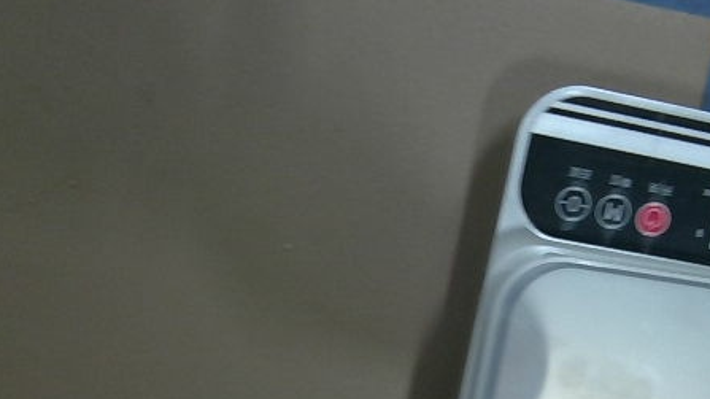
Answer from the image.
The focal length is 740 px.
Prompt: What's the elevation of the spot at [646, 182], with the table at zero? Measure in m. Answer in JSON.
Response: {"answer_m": 0.021}

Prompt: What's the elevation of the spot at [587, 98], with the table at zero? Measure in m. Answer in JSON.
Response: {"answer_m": 0.020}

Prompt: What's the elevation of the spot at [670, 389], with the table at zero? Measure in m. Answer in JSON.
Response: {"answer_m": 0.035}

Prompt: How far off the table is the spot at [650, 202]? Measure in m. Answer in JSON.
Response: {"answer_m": 0.021}

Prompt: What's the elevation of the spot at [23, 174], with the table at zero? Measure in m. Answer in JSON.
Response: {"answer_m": 0.000}

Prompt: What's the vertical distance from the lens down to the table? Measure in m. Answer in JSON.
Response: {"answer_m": 0.267}

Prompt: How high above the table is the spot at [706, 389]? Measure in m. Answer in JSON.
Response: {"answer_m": 0.035}

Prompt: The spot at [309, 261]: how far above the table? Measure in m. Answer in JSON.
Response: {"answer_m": 0.000}

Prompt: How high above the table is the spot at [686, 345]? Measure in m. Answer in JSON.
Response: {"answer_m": 0.035}

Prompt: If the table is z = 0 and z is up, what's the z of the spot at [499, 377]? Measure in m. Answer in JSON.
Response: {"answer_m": 0.035}

